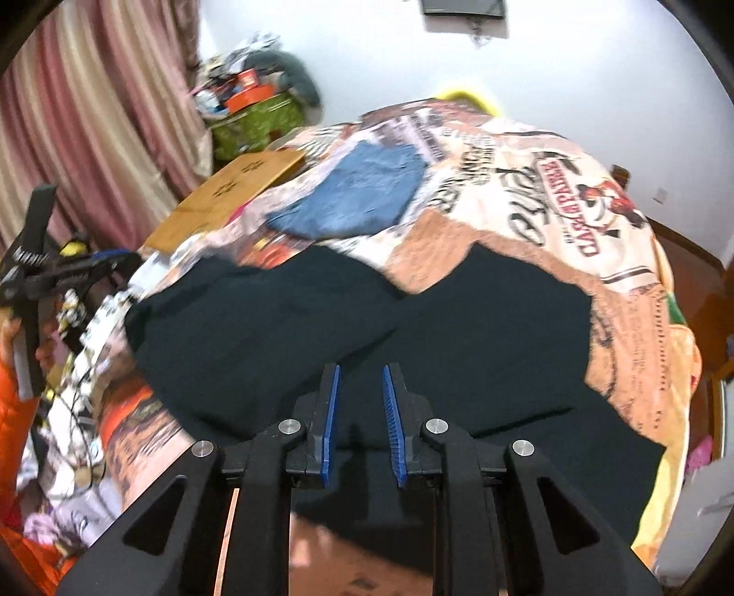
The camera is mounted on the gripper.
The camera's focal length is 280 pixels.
Pixel (236,364) and pixel (284,253) differ in depth, and the closer of them is pixel (236,364).
The camera is separated from pixel (542,270) by 27.7 cm.
In this image, the depth of pixel (188,178) is roughly 136.1 cm.
Pixel (280,176) lies at roughly 73.1 cm from the camera.
